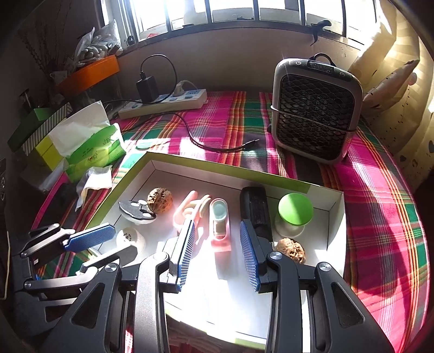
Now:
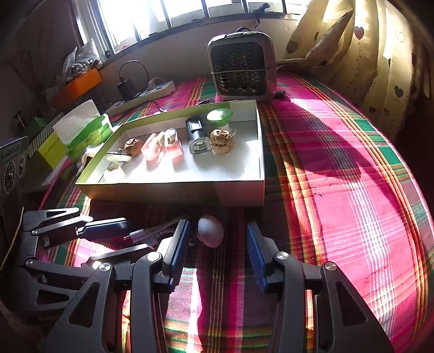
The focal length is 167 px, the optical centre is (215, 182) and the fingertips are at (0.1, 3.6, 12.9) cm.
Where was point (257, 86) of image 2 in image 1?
[330, 148]
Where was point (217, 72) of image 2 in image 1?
[283, 112]
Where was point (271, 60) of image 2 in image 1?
[356, 119]
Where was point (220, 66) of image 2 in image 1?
[289, 105]
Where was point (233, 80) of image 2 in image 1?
[302, 130]
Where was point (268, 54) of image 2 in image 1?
[356, 111]
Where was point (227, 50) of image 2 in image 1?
[306, 86]
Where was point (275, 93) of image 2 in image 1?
[343, 156]
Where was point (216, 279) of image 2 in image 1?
out of view
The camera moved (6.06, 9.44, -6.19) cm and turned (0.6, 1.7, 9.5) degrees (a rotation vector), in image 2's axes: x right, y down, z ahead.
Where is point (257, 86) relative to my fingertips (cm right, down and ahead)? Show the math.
In image 1: (330, 148)
Lens distortion: too large to triangulate
Estimated depth ≈ 23.8 cm
Right of the camera ≈ 6.9 cm
Down from the camera ≈ -15.9 cm
From the fingertips = (right, down, depth) - fingertips = (6.9, -15.9, 23.8) - (0.1, 3.6, 12.9) = (6.8, -19.5, 10.9) cm
Between the fingers? no
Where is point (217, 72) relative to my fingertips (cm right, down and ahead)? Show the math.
In image 1: (283, 112)
Lens distortion: too large to triangulate
Estimated depth ≈ 24.7 cm
Right of the camera ≈ 0.3 cm
Down from the camera ≈ -19.2 cm
From the fingertips = (right, down, depth) - fingertips = (0.3, -19.2, 24.7) - (0.1, 3.6, 12.9) = (0.2, -22.8, 11.8) cm
Between the fingers? no
